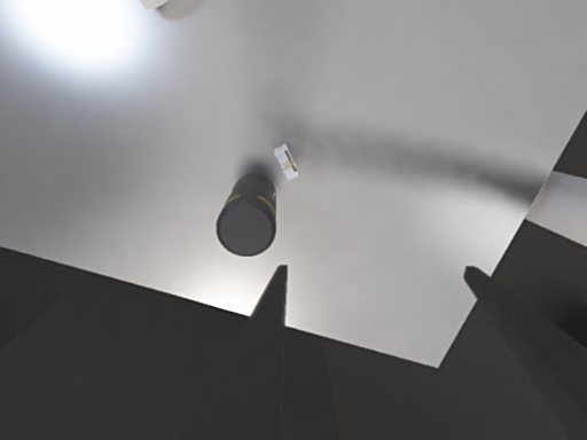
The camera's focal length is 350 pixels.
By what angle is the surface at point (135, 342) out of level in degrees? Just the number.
90
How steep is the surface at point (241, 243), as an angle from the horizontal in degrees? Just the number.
0
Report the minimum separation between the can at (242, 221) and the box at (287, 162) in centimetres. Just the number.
2.1
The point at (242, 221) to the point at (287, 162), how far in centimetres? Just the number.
9.8
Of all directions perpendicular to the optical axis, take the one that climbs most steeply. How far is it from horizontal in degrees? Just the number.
18
